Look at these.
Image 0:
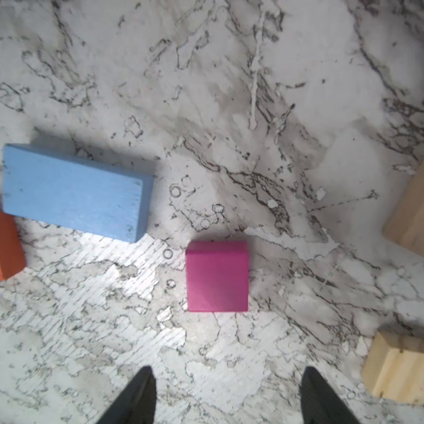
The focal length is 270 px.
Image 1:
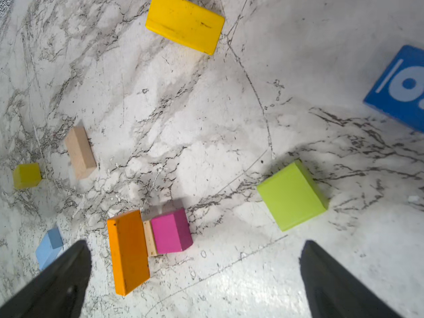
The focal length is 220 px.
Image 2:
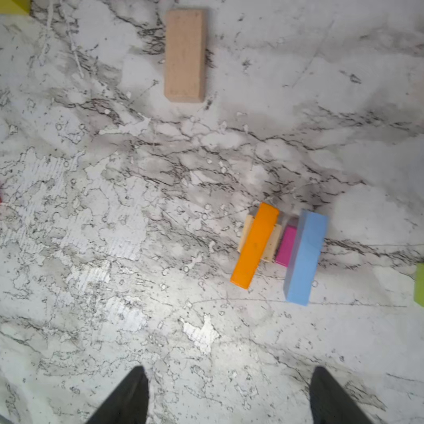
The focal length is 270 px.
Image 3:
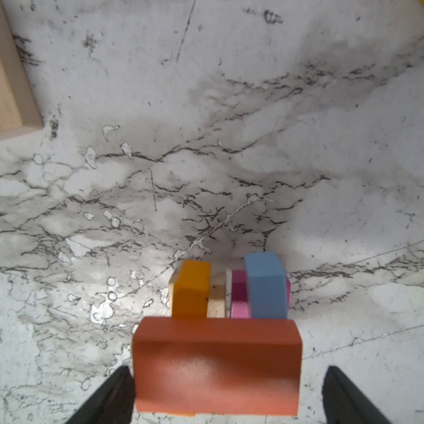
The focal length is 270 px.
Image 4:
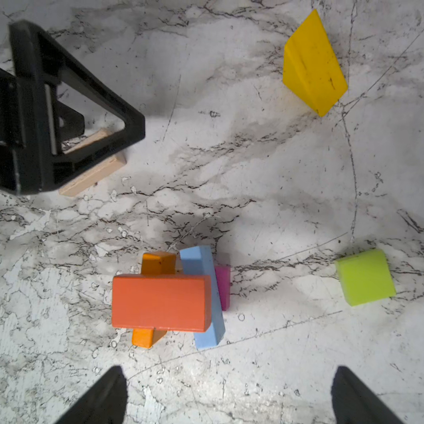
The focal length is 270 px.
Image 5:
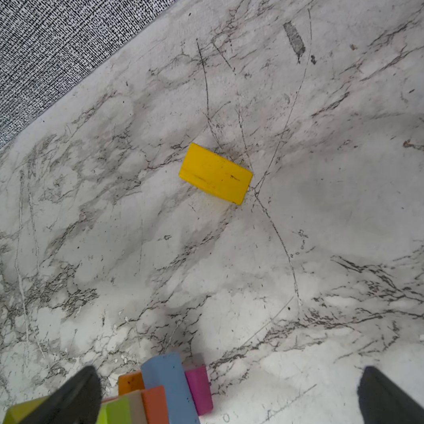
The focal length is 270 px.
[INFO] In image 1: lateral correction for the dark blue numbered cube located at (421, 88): right
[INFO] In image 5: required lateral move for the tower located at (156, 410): left
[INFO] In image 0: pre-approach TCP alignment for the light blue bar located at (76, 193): left: 66 mm, up: 48 mm
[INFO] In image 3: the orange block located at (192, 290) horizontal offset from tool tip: left: 14 mm
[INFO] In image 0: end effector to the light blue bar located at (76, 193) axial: 51 mm
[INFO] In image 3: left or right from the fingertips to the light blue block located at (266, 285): right
